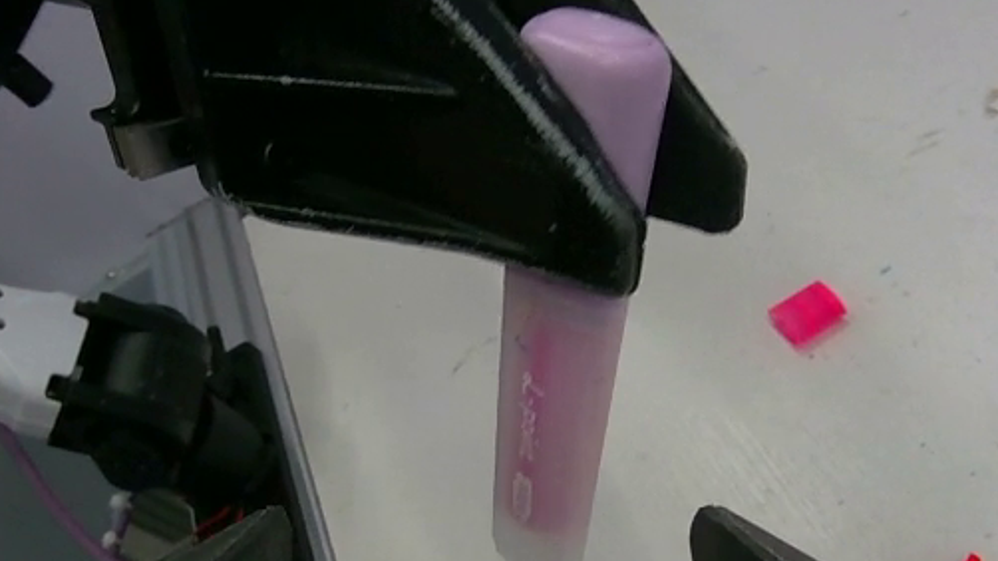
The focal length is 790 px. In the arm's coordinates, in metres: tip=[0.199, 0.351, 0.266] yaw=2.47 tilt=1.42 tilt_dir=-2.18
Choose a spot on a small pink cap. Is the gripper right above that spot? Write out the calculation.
Small pink cap: pixel (810, 315)
Where the gripper would land: (507, 503)
Offset right in the image ~ 0.079 m
Offset up in the image ~ 0.182 m
Image right, in the arm's axes = (cos(yaw), sin(yaw)) = (cos(2.47), sin(2.47)) = (-0.783, 0.622)
Image up, in the arm's axes = (-sin(yaw), cos(yaw)) = (-0.622, -0.783)
Move = offset right * image right + offset up * image up = 0.079 * (-0.783, 0.622) + 0.182 * (-0.622, -0.783) = (-0.175, -0.093) m
Target = tip + move = (0.199, 0.351) + (-0.175, -0.093) = (0.024, 0.258) m
Length of the move = sqrt((-0.175)**2 + (-0.093)**2) = 0.198 m
Lined up (within 0.02 m)? 0.198 >= 0.02, so no
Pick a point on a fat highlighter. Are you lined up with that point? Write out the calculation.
Fat highlighter: pixel (565, 382)
Where the gripper would land: (507, 503)
Offset right in the image ~ 0.020 m
Offset up in the image ~ 0.010 m
Image right, in the arm's axes = (cos(yaw), sin(yaw)) = (cos(2.47), sin(2.47)) = (-0.783, 0.622)
Image up, in the arm's axes = (-sin(yaw), cos(yaw)) = (-0.622, -0.783)
Move = offset right * image right + offset up * image up = 0.020 * (-0.783, 0.622) + 0.010 * (-0.622, -0.783) = (-0.022, 0.005) m
Target = tip + move = (0.199, 0.351) + (-0.022, 0.005) = (0.177, 0.356) m
Length of the move = sqrt((-0.022)**2 + 0.005**2) = 0.023 m
Lined up (within 0.02 m)? 0.023 >= 0.02, so no
